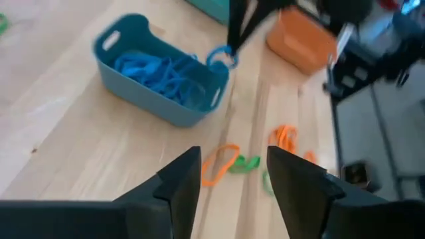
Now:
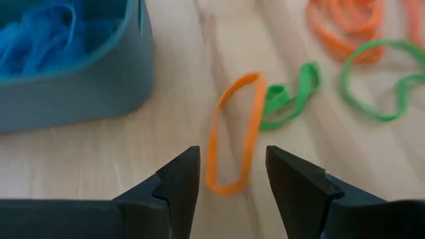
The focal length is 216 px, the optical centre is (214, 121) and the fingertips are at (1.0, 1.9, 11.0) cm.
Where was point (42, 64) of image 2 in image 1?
[161, 89]
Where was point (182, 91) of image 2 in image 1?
[205, 134]
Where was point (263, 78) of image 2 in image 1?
[239, 150]
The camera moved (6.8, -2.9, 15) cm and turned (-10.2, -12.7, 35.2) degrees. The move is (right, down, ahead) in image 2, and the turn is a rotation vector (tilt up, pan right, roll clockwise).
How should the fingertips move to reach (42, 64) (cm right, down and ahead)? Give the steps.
Same point in image 1: (161, 89)
Lens distortion: small
Without the rotation = (161, 89) rotated by (10.2, 12.7, -35.2) degrees = (186, 75)
Shift in x = 186 − 42 = 144 px
Pixels from centre = 186 − 214 = -28 px
Depth = (focal length × move right − pixels from centre × move ahead) ÷ shift = (216 × 6.8 − (-28) × 15) ÷ 144 = (1468.8 − (-420)) ÷ 144 = 1888.8 ÷ 144 = 13.1 cm
Right of the camera ≈ -10.6 cm
Down from the camera ≈ -3.5 cm
Offset = (right, down, depth) − fingertips = (-10.6, -3.5, 13.1) − (1.0, 1.9, 11.0) = (-11.6, -5.4, 2.1) cm
Would the fingertips close on that exact spot? no
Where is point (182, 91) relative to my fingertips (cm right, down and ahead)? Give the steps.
Same point in image 1: (205, 134)
Lens distortion: small
Without the rotation = (205, 134) rotated by (10.2, 12.7, -35.2) degrees = (248, 86)
Shift in x = 248 − 182 = 66 px
Pixels from centre = 248 − 214 = 34 px
Depth = (focal length × move right − pixels from centre × move ahead) ÷ shift = (216 × 6.8 − 34 × 15) ÷ 66 = (1468.8 − 510) ÷ 66 = 958.8 ÷ 66 = 14.5 cm
Right of the camera = (x − centre x) × depth ÷ focal length = (182 − 214) × 14.5 ÷ 216 = -2.1 cm
Down from the camera = (y − centre y) × depth ÷ focal length = (91 − 121) × 14.5 ÷ 216 = -2.0 cm
Offset = (right, down, depth) − fingertips = (-2.1, -2.0, 14.5) − (1.0, 1.9, 11.0) = (-3.1, -3.9, 3.5) cm
Would the fingertips close on that exact spot? no
